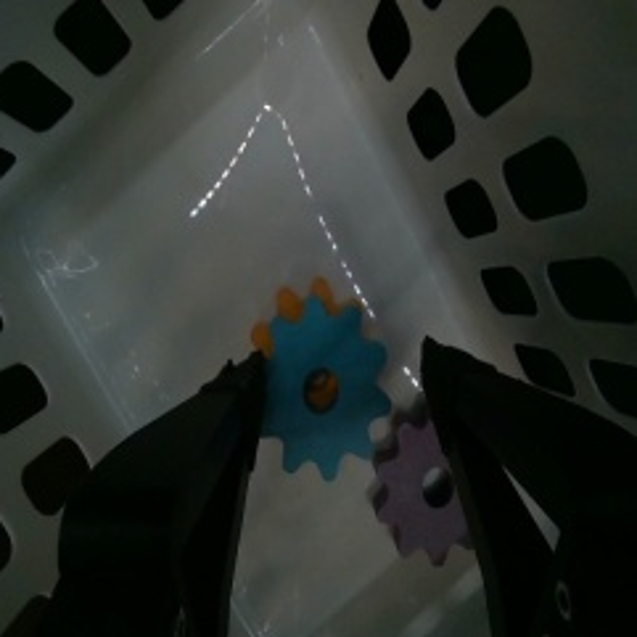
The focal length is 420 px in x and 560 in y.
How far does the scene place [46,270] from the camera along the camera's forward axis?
6.68 inches

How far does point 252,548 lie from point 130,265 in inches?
4.20

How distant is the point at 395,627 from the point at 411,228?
13.8 cm

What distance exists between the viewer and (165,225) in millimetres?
174

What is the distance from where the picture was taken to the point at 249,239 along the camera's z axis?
176mm

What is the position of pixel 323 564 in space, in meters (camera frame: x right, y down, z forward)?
(0.002, 0.084, 0.188)

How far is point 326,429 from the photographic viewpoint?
0.166m

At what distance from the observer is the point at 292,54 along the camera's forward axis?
0.171 m

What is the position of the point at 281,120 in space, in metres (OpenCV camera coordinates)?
(-0.015, -0.062, 0.173)

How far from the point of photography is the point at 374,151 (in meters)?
0.174

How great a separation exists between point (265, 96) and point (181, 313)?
0.252ft

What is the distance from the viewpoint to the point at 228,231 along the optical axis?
176mm

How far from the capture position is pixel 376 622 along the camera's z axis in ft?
0.628

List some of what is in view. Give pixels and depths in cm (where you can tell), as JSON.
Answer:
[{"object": "blue gear", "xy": [323, 395], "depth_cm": 16.6}, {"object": "purple gear", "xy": [421, 485]}]

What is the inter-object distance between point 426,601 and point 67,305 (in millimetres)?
187
